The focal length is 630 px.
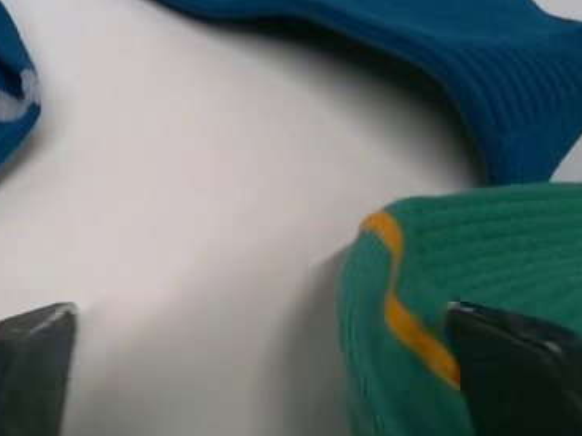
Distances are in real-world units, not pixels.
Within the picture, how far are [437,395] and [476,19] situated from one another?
0.416ft

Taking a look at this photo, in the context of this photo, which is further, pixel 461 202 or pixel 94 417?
pixel 461 202

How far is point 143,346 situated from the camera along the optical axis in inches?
4.17

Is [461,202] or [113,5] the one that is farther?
[113,5]

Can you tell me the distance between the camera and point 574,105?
15.3 cm

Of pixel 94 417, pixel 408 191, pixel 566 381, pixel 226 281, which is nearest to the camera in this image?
pixel 566 381

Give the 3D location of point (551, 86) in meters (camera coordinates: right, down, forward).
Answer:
(0.058, -0.030, 0.151)

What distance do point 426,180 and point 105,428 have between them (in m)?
0.09

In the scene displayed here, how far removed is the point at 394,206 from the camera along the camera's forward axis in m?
0.12

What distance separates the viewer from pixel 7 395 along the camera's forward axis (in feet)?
0.21

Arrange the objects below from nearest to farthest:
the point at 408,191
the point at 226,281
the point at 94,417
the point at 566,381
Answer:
the point at 566,381 → the point at 94,417 → the point at 226,281 → the point at 408,191

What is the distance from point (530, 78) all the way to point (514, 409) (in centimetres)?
9.1

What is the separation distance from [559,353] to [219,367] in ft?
0.18

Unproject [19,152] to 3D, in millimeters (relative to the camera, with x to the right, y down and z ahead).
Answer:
(-58, -14, 130)

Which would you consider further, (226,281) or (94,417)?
(226,281)

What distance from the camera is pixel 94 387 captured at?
0.10 m

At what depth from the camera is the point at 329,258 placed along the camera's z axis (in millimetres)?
129

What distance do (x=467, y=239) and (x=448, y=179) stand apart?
1.27 inches

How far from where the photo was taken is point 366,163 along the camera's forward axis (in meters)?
0.15

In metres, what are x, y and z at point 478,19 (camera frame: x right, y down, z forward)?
(0.053, -0.057, 0.191)

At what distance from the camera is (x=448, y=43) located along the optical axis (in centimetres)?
14.9

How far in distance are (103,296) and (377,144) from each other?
0.256ft

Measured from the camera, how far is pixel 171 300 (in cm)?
11.3
